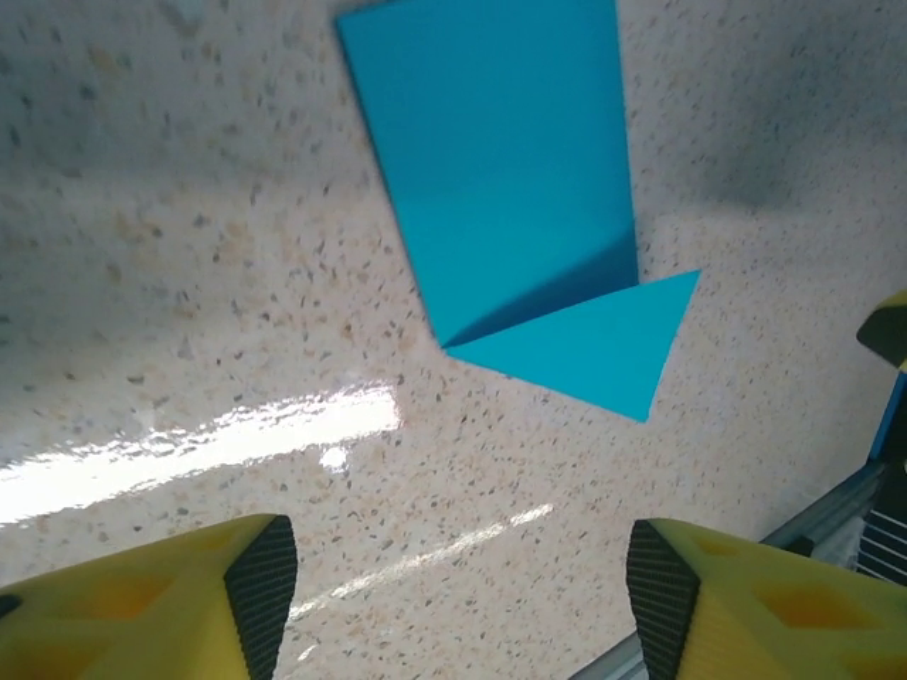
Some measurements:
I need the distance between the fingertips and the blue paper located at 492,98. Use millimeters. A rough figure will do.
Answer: 120 millimetres.
